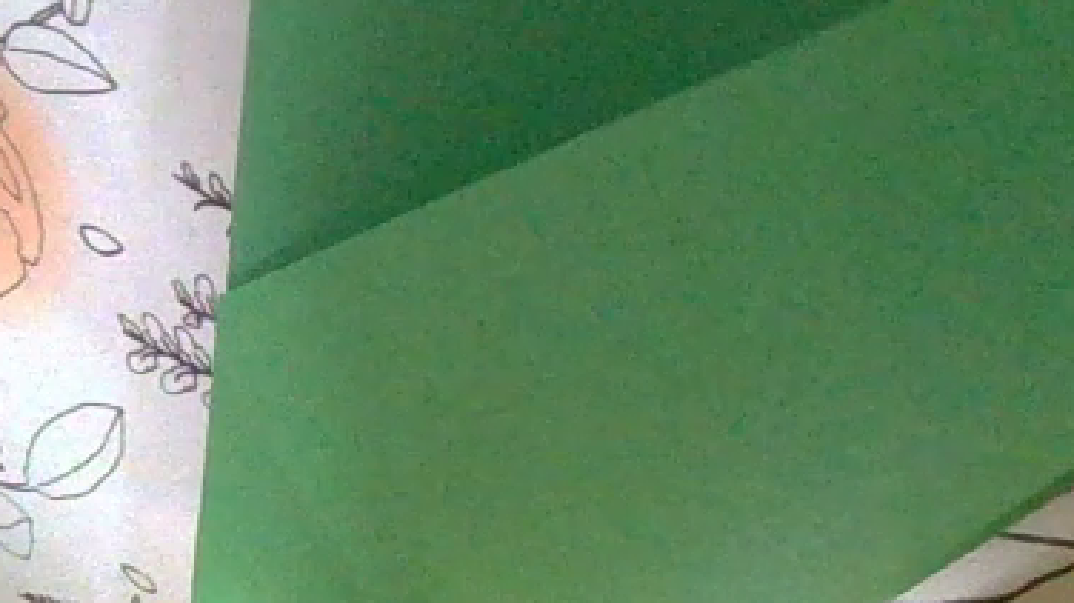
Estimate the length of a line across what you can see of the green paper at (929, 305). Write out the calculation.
True size: about 3.4 cm
Opposite edges: (774, 54), (1046, 494)
Size in the image = sqrt((1046 - 774)^2 + (494 - 54)^2) = 517 px
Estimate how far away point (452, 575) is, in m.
0.09
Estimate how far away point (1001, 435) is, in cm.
7.3
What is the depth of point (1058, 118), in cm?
6.4
